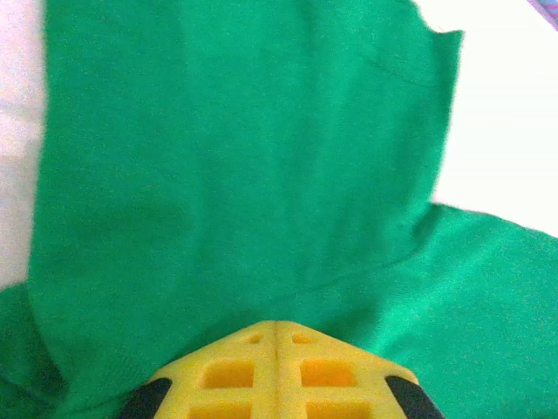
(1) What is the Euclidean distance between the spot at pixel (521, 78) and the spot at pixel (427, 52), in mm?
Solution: approximately 76 millimeters
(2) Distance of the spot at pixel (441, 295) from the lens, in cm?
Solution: approximately 14.3 centimeters
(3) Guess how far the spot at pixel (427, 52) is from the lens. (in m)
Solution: approximately 0.141 meters
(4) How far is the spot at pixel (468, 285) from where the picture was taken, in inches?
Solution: approximately 6.0 inches
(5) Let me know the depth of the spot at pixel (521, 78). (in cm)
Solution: approximately 17.9 centimeters
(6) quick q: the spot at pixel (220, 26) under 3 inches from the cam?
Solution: no
